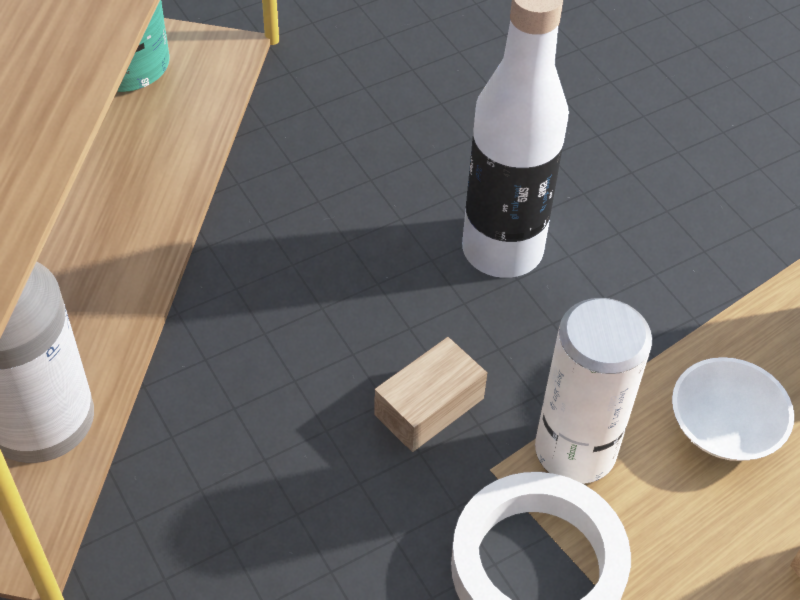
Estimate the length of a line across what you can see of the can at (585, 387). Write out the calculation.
Actual size ≈ 5.1 cm
Edge pixels: (549, 376), (633, 402)
Apparent size = sqrt((633 - 549)^2 + (402 - 376)^2) = 88 px
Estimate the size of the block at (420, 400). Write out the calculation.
Actual size ≈ 7.2 cm
Edge pixels: (386, 426), (473, 360)
Apparent size = sqrt((473 - 386)^2 + (426 - 360)^2) = 109 px
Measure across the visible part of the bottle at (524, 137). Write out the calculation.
Actual size ≈ 5.9 cm
Edge pixels: (473, 132), (563, 142)
Apparent size = sqrt((563 - 473)^2 + (142 - 132)^2) = 91 px
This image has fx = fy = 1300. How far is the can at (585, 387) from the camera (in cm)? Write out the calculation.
Depth = focal length * actual size / apparent size = 1300 * 5.1 / 88 = 75.3 cm
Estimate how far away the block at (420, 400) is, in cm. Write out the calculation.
Depth = focal length * actual size / apparent size = 1300 * 7.2 / 109 = 85.9 cm
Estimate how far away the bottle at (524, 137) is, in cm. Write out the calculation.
Depth = focal length * actual size / apparent size = 1300 * 5.9 / 91 = 84.3 cm
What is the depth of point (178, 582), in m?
0.784
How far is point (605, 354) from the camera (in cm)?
73.0
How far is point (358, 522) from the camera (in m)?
0.812
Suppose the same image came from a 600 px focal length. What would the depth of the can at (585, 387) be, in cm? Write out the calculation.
Depth = focal length * actual size / apparent size = 600 * 5.1 / 88 = 34.8 cm
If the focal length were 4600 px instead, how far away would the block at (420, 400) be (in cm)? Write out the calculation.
Depth = focal length * actual size / apparent size = 4600 * 7.2 / 109 = 303.9 cm
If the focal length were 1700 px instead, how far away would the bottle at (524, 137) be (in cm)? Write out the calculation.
Depth = focal length * actual size / apparent size = 1700 * 5.9 / 91 = 110.2 cm
